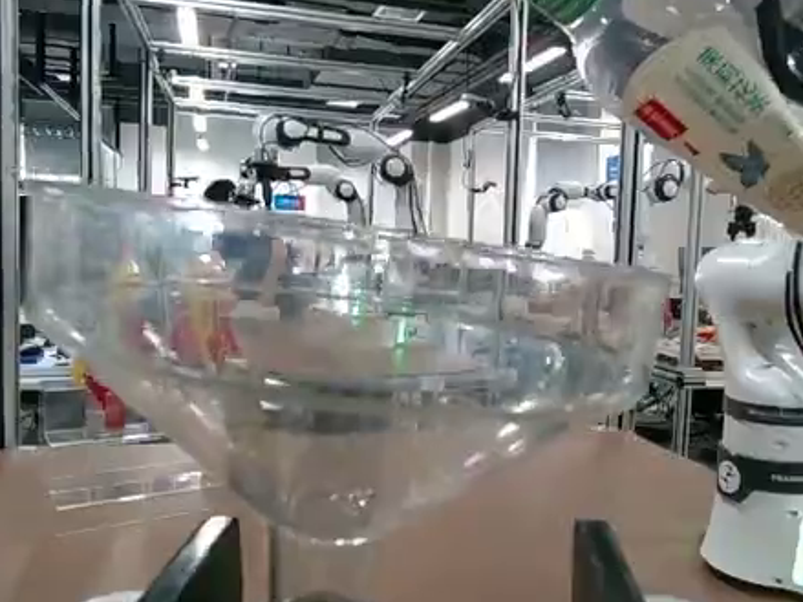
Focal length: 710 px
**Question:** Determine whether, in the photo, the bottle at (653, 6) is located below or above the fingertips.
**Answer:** The bottle at (653, 6) appears above the fingertips in the photo.

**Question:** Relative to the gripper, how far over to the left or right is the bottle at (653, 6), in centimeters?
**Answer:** I'd say 9.8 cm to the right.

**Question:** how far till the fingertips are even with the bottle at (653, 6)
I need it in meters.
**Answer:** Looks like 0.186 m.

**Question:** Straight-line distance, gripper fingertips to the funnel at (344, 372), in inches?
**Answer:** 2.4 in from the fingertips.

